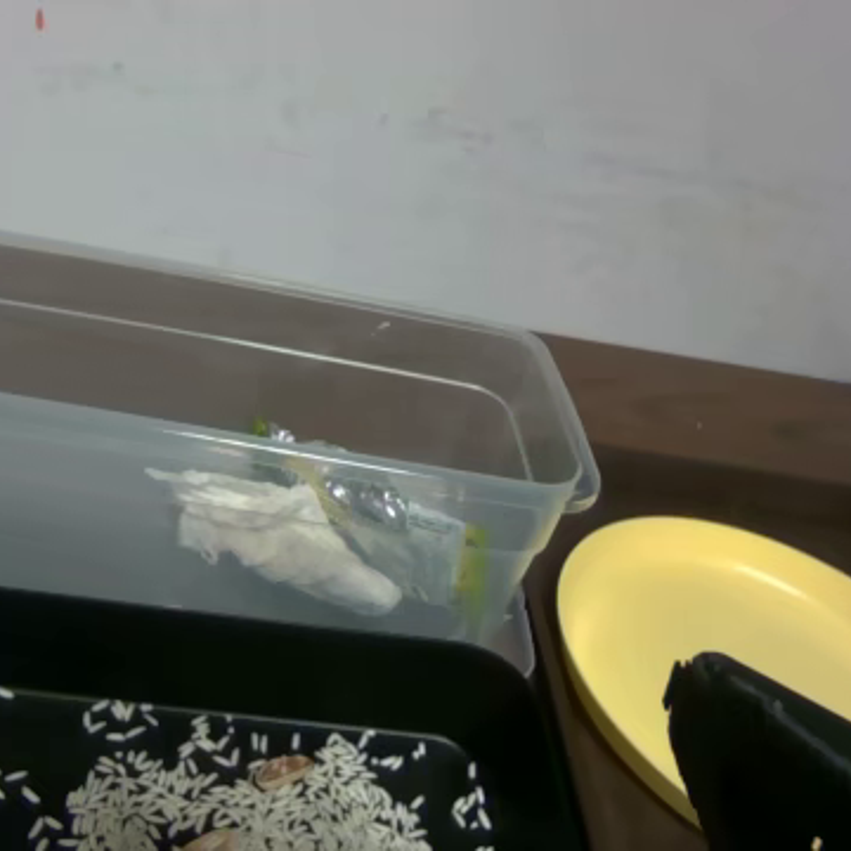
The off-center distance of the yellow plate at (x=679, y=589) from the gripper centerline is 0.172 m to the right.
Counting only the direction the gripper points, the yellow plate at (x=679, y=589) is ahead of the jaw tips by 0.225 m.
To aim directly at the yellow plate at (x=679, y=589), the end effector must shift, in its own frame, down.
